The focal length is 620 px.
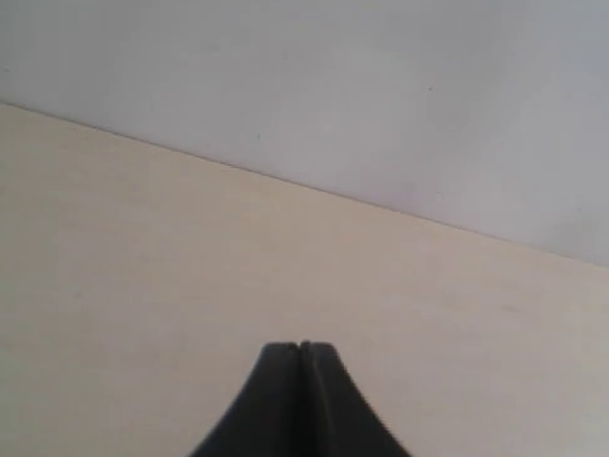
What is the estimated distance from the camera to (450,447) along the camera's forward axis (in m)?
0.51

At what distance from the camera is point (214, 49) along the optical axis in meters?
0.59

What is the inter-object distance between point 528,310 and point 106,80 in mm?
525

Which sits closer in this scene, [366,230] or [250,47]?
[250,47]

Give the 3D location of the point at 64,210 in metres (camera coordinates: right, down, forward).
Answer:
(-0.205, -0.016, 0.528)

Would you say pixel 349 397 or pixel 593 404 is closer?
pixel 349 397

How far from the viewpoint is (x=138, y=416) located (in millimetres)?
414

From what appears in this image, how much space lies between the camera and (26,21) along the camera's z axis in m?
0.55

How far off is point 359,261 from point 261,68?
0.732 feet

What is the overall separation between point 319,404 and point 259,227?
53.7 centimetres

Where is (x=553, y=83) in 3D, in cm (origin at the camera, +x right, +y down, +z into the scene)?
(26.8, -15.6, 67.3)

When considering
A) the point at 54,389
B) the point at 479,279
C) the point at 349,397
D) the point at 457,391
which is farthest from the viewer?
the point at 479,279

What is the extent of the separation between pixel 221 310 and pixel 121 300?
0.08 m

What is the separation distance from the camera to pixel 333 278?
0.62m

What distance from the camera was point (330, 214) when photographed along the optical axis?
2.310 feet

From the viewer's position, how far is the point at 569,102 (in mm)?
693

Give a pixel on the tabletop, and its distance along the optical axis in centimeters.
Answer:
(88, 304), 46.5 centimeters

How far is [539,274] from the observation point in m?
0.81
